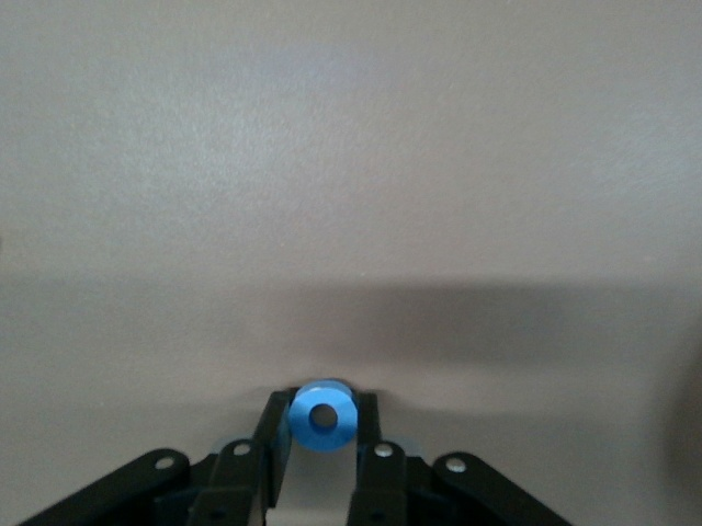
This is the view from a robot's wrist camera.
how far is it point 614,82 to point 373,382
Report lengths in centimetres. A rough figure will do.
14 cm.
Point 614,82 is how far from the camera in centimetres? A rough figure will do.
15 cm.
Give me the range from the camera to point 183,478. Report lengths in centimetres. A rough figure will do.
11 cm.
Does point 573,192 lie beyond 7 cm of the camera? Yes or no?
Yes.
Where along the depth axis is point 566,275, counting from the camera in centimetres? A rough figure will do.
16 cm.
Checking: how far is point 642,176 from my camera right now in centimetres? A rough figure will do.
15 cm.
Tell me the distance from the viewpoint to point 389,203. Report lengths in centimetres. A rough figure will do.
16 cm.
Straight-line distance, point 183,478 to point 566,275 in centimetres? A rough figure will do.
14 cm.
